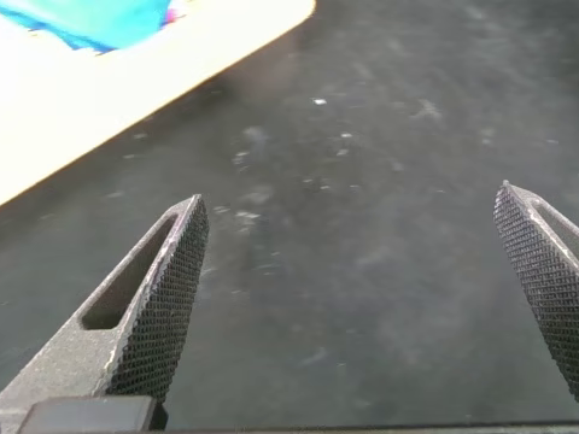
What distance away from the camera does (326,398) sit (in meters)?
0.273

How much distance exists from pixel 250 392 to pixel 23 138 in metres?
0.219

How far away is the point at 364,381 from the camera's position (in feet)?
0.908

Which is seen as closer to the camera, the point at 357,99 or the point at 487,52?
the point at 357,99

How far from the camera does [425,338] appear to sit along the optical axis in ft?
0.938

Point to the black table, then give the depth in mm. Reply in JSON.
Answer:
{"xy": [399, 144], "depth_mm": 322}

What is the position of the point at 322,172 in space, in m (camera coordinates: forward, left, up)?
(0.312, -0.027, 0.035)

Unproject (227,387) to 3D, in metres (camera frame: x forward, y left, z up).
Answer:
(0.271, 0.042, -0.117)

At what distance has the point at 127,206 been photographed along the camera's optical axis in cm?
29.7

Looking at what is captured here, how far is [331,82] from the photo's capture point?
1.089 feet

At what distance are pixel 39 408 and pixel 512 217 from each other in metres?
0.121

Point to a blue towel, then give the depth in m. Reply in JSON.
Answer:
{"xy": [93, 18], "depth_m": 0.272}

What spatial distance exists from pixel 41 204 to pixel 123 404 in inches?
10.96

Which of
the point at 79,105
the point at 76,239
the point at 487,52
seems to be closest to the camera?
the point at 79,105

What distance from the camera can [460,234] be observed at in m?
0.307

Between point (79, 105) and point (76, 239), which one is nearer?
point (79, 105)

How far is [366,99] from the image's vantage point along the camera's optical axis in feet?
1.084

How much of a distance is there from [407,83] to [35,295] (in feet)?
1.090

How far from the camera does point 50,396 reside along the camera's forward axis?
0.227 feet
